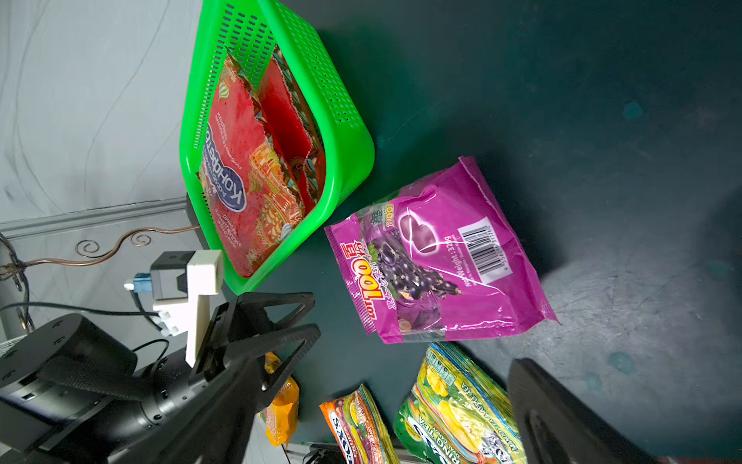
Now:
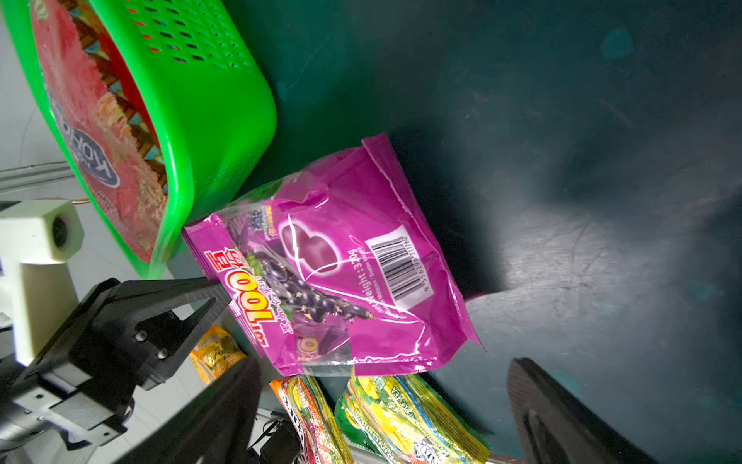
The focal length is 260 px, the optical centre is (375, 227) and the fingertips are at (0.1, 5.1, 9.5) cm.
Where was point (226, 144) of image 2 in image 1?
[350, 173]
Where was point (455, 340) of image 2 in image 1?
[531, 314]
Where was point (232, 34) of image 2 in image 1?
[352, 106]
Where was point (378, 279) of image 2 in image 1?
[467, 259]
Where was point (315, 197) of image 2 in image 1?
[426, 194]
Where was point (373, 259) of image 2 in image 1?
[463, 244]
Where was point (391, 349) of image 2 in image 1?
[476, 318]
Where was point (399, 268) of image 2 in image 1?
[483, 252]
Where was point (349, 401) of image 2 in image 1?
[413, 407]
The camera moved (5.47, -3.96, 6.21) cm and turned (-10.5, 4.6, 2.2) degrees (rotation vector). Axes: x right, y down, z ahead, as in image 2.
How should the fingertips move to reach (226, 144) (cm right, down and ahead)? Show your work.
Same point in image 1: (350, 173)
Lens distortion: small
With the camera's turn undone = (350, 173) rotated by (10.5, -4.6, -2.2) degrees = (323, 121)
Shift in x = 323 - 226 = 97 px
Pixels from centre = 323 - 375 = -52 px
Depth = (focal length * move right - pixels from centre * move ahead) / shift = (260 * 5.47 - (-52) * 6.21) / 97 = (1422.2 - (-322.92)) / 97 = 1745.12 / 97 = 18.0 cm
Right of the camera: about -10.4 cm
Down from the camera: about -5.4 cm
From the fingertips = (right, down, depth) - fingertips = (-10.4, -5.4, 18.0) - (0.1, 5.1, 9.5) = (-10.5, -10.5, 8.5) cm
Would the fingertips close on that exact spot? no
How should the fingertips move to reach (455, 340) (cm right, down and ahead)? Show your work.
Same point in image 1: (531, 314)
Lens distortion: small
With the camera's turn undone = (531, 314) rotated by (10.5, -4.6, -2.2) degrees = (500, 256)
Shift in y = 256 - 340 = -84 px
Pixels from centre = 256 - 227 = 29 px
Depth = (focal length * move down - pixels from centre * move ahead) / shift = (260 * (-3.96) - 29 * 6.21) / (-84) = (-1029.6 - 180.09) / (-84) = -1209.69 / (-84) = 14.4 cm
Right of the camera: about 4.4 cm
Down from the camera: about 5.8 cm
From the fingertips = (right, down, depth) - fingertips = (4.4, 5.8, 14.4) - (0.1, 5.1, 9.5) = (4.3, 0.7, 4.9) cm
Would the fingertips close on that exact spot? no
